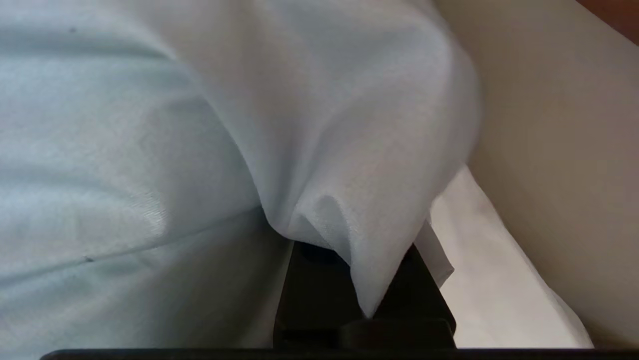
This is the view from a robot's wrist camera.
sensor-to-spot at [463, 285] distance (centimetres):
31
the spot at [508, 303] observed depth (centimetres):
31
sensor-to-spot at [496, 243] distance (centimetres):
32
depth at the spot at [455, 233] (centimetres):
33
